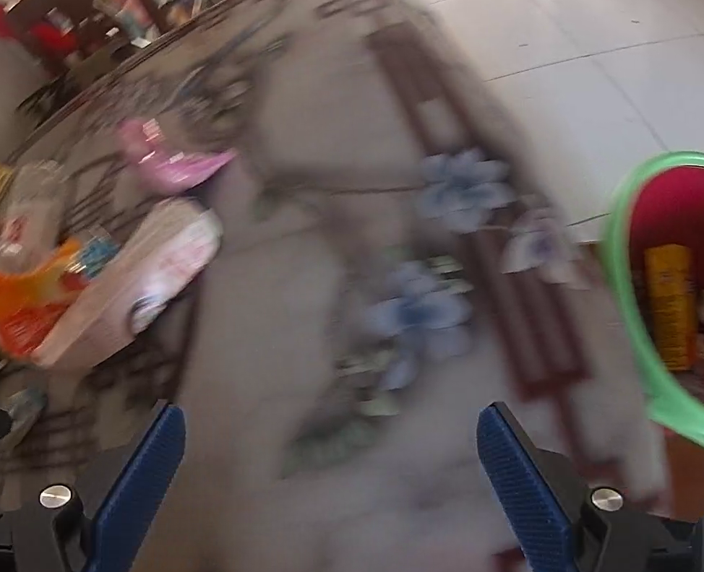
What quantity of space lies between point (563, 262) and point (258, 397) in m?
0.202

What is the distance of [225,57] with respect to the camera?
459mm

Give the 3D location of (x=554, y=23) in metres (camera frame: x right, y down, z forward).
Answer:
(0.776, -0.989, 1.338)

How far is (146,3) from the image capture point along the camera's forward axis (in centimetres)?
77.8

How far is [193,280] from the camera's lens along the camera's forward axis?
0.326 meters

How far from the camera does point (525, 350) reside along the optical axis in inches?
8.91

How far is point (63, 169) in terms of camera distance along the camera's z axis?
0.505m

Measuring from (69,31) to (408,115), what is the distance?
108.9cm

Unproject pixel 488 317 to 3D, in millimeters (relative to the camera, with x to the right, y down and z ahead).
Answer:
(77, 17, 241)

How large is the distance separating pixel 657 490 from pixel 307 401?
0.681 ft

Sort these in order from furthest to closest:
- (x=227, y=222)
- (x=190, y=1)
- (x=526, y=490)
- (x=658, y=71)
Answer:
(x=190, y=1)
(x=658, y=71)
(x=227, y=222)
(x=526, y=490)

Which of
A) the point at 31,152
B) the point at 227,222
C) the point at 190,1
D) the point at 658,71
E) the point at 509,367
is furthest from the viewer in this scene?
the point at 190,1

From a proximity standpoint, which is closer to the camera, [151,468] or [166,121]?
[151,468]

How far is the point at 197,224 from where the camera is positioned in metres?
0.313

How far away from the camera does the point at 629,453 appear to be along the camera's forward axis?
0.184 metres

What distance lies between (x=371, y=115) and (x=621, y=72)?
1343 millimetres

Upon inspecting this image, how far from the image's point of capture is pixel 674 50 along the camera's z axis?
1119mm

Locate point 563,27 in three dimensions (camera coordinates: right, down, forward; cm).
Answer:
(80.0, -96.5, 131.9)

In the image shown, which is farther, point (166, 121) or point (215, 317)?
point (166, 121)

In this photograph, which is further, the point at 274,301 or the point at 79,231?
the point at 79,231

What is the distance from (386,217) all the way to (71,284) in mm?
247

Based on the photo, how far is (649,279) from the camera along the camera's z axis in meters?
0.412

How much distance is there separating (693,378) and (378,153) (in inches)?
15.56
